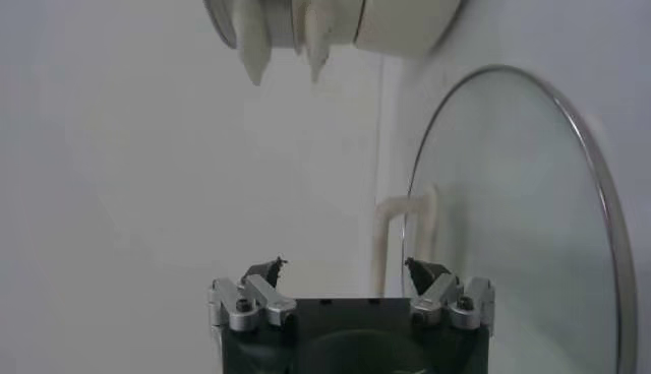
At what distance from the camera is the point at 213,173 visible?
1.936 ft

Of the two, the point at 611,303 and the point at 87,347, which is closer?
the point at 611,303

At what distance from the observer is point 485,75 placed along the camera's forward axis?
25.4cm

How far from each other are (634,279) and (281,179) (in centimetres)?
51.6

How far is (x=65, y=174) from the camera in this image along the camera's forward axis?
561 millimetres

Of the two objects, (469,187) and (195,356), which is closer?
(469,187)

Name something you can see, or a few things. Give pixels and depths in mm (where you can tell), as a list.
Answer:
- handle (381,244)
- lid (508,224): 220 mm

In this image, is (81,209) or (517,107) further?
(81,209)

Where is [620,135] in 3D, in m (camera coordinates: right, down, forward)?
(0.128, -0.023, 0.145)

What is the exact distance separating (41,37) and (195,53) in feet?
0.820

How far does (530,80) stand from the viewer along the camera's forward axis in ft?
0.662

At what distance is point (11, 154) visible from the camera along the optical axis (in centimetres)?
54.9

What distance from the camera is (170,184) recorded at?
1.911 ft

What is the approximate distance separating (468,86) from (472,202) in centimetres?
9.8

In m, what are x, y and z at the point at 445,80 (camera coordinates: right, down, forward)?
(0.116, -0.106, 0.329)

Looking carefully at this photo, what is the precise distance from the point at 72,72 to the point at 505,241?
68.5 centimetres

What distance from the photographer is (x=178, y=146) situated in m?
0.582

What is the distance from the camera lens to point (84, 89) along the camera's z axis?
56.3 cm
